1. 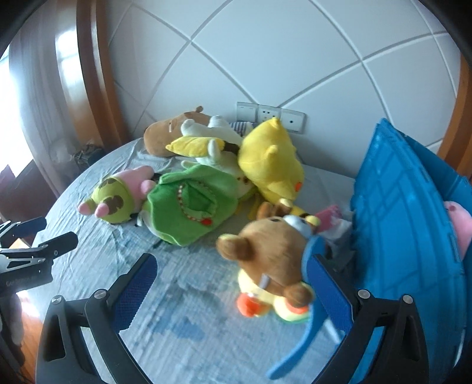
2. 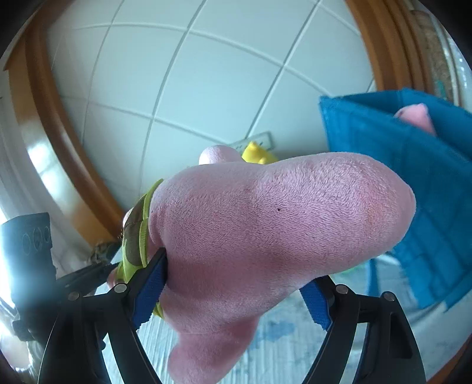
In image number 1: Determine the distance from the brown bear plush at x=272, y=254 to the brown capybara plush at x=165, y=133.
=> approx 53.9 centimeters
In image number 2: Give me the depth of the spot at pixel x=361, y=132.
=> About 27.1 centimeters.
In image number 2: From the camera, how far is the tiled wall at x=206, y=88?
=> 63.1 centimeters.
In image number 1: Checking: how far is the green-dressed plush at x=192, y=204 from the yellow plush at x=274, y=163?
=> My estimate is 19.5 centimeters.
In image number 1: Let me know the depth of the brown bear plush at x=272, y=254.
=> Around 21.1 centimeters.
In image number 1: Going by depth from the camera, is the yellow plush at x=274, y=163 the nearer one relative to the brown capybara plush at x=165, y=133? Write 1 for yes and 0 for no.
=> 1
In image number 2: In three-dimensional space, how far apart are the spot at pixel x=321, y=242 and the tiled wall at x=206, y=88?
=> About 74.6 centimeters apart.
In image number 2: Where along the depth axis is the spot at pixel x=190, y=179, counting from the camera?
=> About 11.5 centimeters from the camera.
